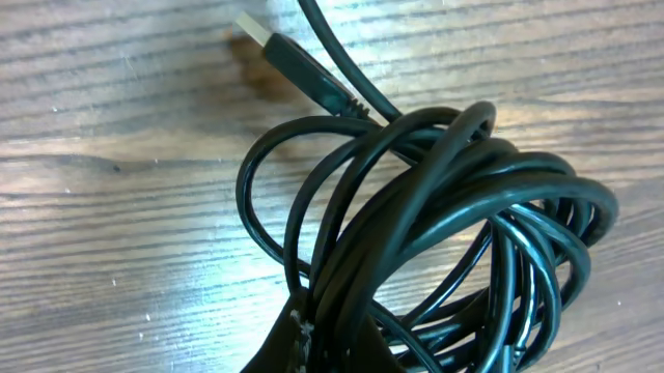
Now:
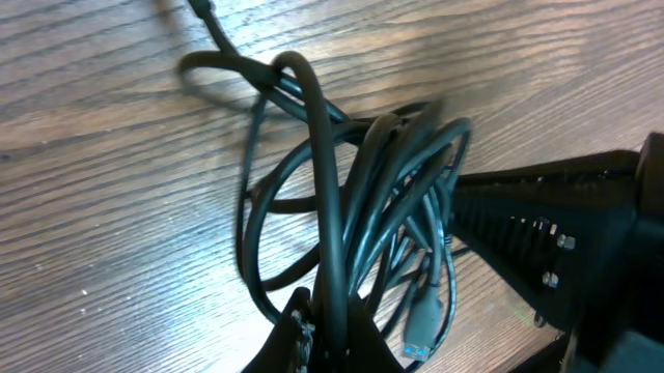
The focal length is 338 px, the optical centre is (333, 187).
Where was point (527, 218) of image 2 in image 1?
moved
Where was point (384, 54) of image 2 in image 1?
[525, 132]
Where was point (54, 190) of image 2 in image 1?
[150, 210]
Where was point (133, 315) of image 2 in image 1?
[186, 351]
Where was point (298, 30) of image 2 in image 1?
[441, 91]
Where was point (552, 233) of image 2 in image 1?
moved
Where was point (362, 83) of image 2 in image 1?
hidden
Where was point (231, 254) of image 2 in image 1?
hidden
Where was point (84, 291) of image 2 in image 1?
[148, 316]
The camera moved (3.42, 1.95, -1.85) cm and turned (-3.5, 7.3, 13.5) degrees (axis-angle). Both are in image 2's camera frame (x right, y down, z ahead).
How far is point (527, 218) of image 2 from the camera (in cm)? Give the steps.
Same point in image 1: it moved, so can't triangulate
Estimated depth ~ 14.1 cm
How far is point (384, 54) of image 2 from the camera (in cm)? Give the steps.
Same point in image 1: (525, 132)
Lens distortion: small
Corrected for the turn = (525, 132) rotated by (3.5, -7.3, -13.5) degrees = (455, 78)
Disparity in x = 455 - 384 = 71 px
Pixels from centre = 455 - 333 = 122 px
Depth = (focal length * move right - pixels from centre * move ahead) / disparity = (338 * 3.42 - 122 * (-1.85)) / 71 = (1155.96 - (-225.7)) / 71 = 1381.66 / 71 = 19.5 cm
